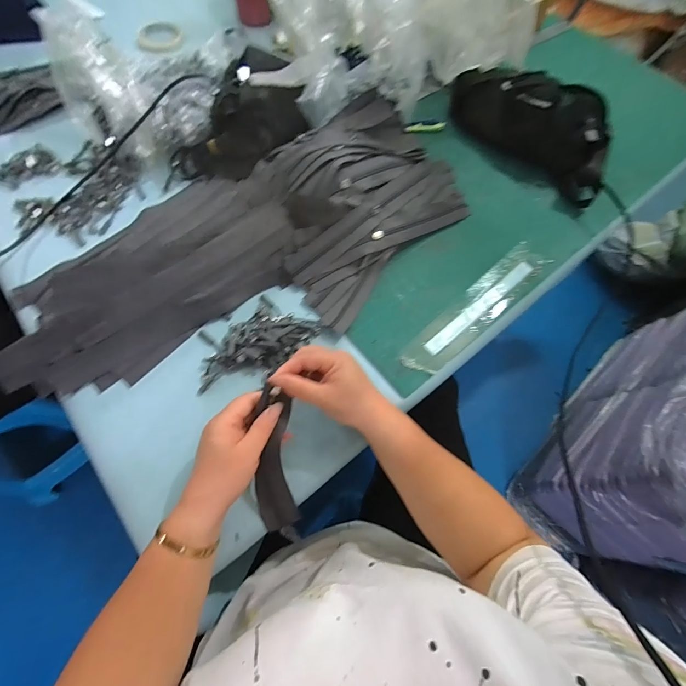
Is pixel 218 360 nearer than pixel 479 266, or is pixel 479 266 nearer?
pixel 218 360

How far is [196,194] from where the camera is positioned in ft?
1.717

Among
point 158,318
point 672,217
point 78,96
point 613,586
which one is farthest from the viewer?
point 672,217

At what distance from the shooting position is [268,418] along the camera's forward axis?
348 mm

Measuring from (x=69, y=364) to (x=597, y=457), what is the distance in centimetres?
108.9

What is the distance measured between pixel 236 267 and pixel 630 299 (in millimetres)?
1490

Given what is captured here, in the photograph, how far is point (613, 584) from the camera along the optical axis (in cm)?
89.0

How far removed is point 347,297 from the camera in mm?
476

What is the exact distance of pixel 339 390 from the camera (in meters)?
0.347

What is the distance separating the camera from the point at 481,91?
562mm

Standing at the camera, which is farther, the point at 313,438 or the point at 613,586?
the point at 613,586

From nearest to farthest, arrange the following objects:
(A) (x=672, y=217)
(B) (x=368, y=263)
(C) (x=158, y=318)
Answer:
(C) (x=158, y=318)
(B) (x=368, y=263)
(A) (x=672, y=217)

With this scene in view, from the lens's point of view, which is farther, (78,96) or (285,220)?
(78,96)

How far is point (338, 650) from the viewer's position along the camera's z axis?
0.760 feet

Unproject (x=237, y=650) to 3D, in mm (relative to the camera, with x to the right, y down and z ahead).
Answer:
(-73, 214, 235)

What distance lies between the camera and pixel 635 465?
2.379ft

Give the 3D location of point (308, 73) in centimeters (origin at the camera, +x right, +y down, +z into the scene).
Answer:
(-5.5, -43.1, 53.8)

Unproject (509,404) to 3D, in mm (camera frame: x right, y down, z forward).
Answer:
(638, 236, 1293)

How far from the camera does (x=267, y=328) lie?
432 millimetres

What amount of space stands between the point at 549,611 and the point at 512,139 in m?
0.648

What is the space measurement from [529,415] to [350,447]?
1095 mm

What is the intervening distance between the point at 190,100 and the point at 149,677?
0.705 m

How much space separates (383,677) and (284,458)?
0.206 m
